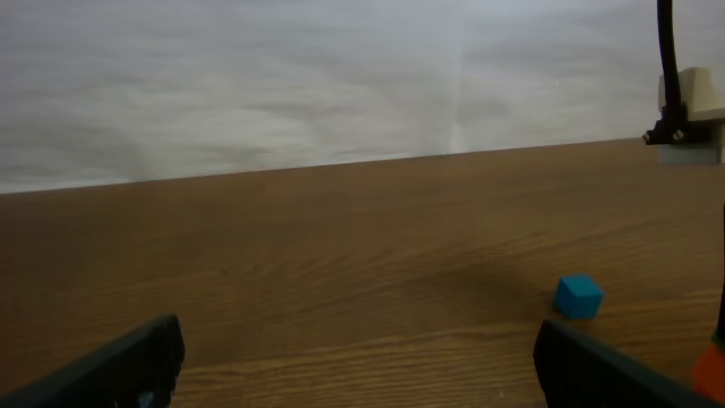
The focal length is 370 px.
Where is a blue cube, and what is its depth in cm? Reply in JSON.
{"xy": [580, 294], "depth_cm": 31.3}
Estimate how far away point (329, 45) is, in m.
0.550
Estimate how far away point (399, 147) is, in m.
0.647
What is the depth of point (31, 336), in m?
0.328
